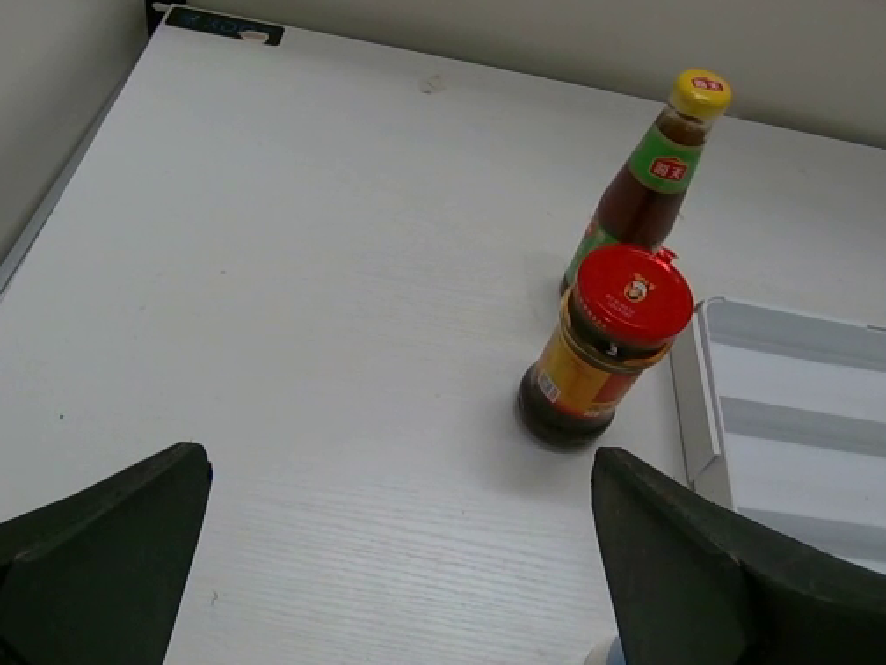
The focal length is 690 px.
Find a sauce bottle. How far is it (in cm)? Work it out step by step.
Position in the image: (639, 204)
Opposite edges: (619, 171), (683, 201)
Size in pixels = sqrt((683 - 619)**2 + (201 - 171)**2) = 71 px
Real size ~ 4.4 cm
Distance from the camera = focal length * real size / size in pixels = 690 * 4.4 / 71 = 42.8 cm
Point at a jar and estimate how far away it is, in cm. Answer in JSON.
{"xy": [628, 305], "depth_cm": 36.3}
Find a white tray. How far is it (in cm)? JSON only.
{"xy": [842, 433], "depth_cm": 49.3}
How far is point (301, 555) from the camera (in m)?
0.402
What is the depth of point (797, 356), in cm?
53.3
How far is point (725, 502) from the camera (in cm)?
42.3
